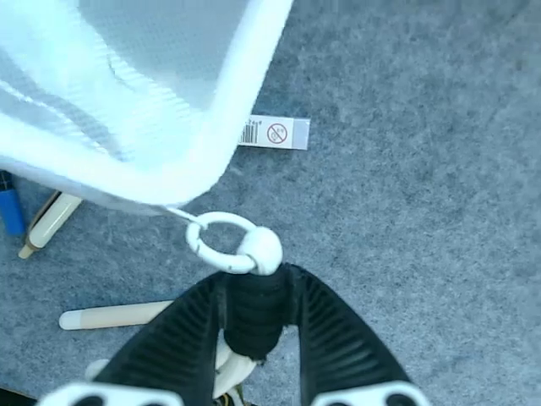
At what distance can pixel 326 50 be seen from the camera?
0.645 ft

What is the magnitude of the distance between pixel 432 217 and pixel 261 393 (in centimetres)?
15.6

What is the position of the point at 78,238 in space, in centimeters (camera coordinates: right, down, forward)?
(-11.8, 2.0, 22.3)

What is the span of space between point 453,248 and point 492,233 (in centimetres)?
2.4

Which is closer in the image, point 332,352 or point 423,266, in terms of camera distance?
point 332,352

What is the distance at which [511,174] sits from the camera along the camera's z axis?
0.22 metres

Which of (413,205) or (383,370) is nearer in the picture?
(383,370)

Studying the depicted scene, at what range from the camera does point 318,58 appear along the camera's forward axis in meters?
0.20

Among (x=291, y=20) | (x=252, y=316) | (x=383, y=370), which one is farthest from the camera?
(x=291, y=20)

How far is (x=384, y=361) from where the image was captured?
0.284 feet

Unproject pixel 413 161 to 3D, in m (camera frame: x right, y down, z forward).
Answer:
(0.074, -0.024, 0.214)

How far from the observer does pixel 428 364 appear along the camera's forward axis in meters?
0.25

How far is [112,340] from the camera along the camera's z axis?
24.0 cm

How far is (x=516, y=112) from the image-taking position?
0.21 m

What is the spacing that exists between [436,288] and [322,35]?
0.534 ft

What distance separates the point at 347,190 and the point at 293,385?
0.13 metres

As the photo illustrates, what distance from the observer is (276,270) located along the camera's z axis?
114mm

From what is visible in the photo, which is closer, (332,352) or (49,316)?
(332,352)

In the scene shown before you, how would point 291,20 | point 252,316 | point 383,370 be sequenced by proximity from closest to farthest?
1. point 383,370
2. point 252,316
3. point 291,20

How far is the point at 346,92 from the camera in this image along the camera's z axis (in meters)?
0.20

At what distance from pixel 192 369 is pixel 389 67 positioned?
0.574ft

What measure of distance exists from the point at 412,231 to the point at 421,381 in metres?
0.11

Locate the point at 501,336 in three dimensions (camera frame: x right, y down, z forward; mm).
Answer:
(142, 86, 247)
